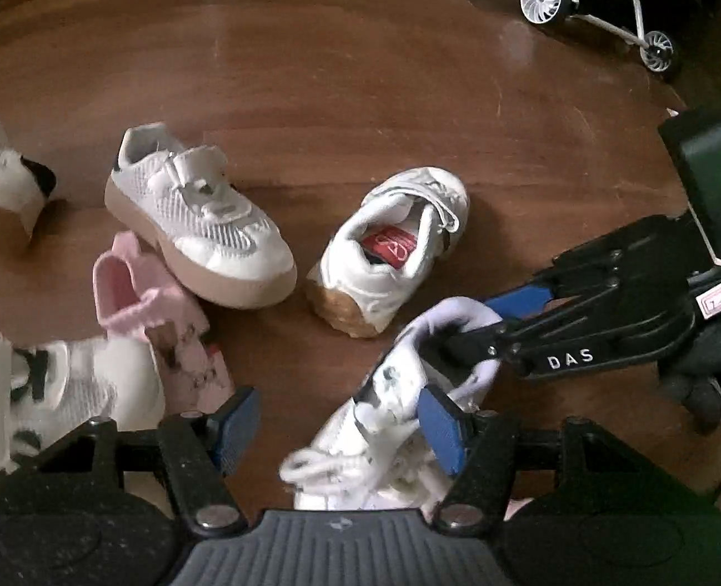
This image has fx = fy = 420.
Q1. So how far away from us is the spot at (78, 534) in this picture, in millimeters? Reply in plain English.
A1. The distance between the lens and the spot at (78, 534) is 45 mm.

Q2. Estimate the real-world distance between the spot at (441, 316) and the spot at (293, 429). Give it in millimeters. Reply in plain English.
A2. The spot at (441, 316) and the spot at (293, 429) sit about 113 mm from each other.

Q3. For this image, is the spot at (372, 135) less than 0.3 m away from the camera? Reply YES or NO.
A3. NO

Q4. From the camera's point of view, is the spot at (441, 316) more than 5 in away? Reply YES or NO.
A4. YES

